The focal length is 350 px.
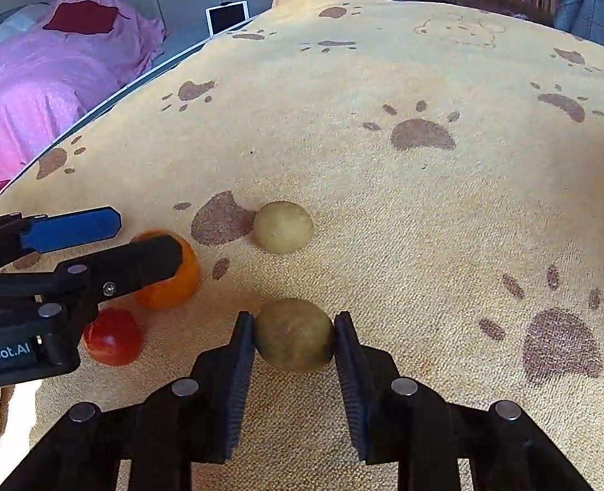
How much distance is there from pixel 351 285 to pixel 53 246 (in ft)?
0.526

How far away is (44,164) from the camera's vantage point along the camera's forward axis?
275mm

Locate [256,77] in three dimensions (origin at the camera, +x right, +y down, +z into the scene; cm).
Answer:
(-4.4, -16.5, 30.8)

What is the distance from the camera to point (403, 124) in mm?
227

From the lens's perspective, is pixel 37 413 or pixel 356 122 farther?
pixel 356 122

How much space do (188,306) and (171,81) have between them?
29.4 centimetres

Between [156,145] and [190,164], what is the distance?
57 millimetres

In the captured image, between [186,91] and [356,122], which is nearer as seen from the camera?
[356,122]

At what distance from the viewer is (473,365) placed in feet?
0.406

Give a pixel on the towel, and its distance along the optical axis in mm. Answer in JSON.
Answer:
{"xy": [407, 205], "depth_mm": 182}

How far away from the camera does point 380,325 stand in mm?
144

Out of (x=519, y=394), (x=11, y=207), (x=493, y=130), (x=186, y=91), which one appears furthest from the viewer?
(x=186, y=91)

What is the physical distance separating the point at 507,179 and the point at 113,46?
1.797 metres

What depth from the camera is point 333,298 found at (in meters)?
0.155

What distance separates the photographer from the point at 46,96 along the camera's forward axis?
88.2 centimetres

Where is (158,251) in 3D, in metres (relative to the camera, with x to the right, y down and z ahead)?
(-0.058, 0.002, 0.132)

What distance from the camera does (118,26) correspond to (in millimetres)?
1506

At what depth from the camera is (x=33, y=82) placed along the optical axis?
858 millimetres

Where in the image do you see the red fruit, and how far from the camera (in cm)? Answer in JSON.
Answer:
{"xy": [115, 337], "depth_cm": 13.0}
